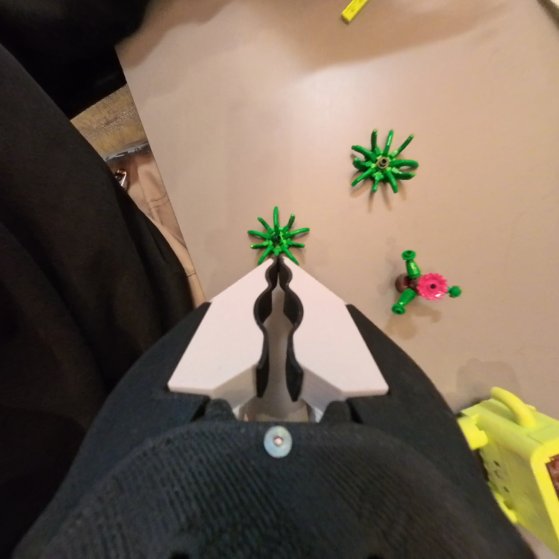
Work out how far the lime pot located at (514, 447) is from the camera's viewpoint. Round it.
0.12 m.
Which one's further back, the pink flower located at (423, 287) or pixel (534, 223)?
Pixel (534, 223) is the farther one.
What distance separates pixel (148, 96) from the camera? Round it.
Close to 0.19 m.
For this photo, is pixel (222, 22) or pixel (548, 188) closer to the camera?
pixel (548, 188)
closer to camera: pixel (293, 105) or pixel (206, 389)?
pixel (206, 389)
How far back from the lens is pixel (172, 394)? Round it.
It's 0.06 m away.
How far is the lime pot located at (514, 447) located from the pink flower located at (423, 287)? Round it.
It's about 0.09 m.
